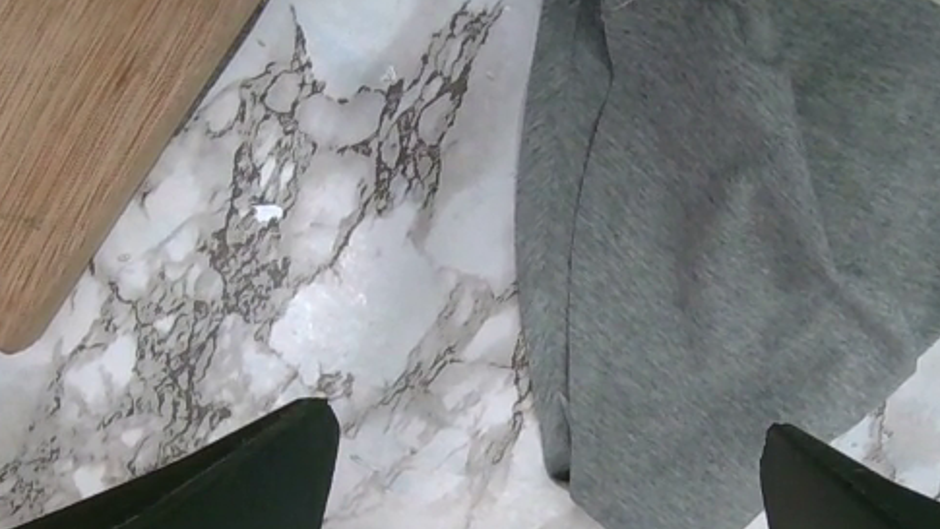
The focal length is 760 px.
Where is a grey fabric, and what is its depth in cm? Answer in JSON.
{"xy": [785, 159], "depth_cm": 20.2}
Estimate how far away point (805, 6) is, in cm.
22.4
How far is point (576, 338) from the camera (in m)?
0.250
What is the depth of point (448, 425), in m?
0.257
